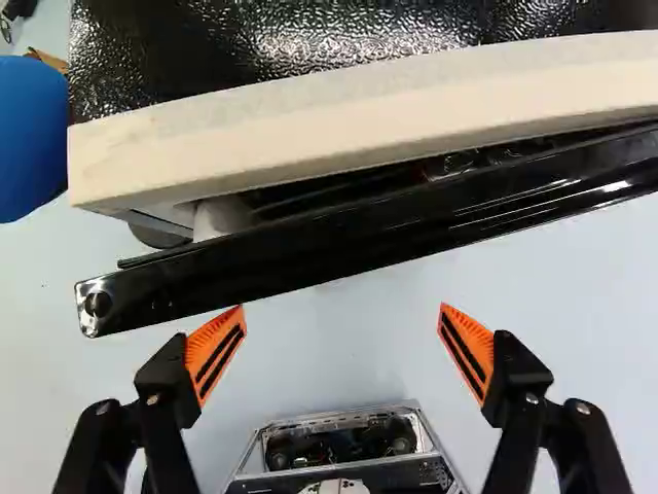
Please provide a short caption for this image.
Robot gripper facing a glossy panel
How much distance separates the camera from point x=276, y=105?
13.8 cm
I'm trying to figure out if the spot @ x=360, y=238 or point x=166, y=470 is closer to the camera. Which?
point x=166, y=470
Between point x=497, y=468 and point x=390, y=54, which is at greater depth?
point x=390, y=54
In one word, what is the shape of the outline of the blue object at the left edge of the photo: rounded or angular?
Rounded
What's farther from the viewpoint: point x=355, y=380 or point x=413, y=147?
point x=355, y=380
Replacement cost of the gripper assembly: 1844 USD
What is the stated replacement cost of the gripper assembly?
The stated replacement cost of the gripper assembly is 1844 USD.
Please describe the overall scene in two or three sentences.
Two gripper fingers with orange tips extend into view in front of a long, glossy black panel. Behind the panel is a cream-coloured edge bordering a textured, shiny black surface. A blue object is partly visible at the left, and the surface below is pale.
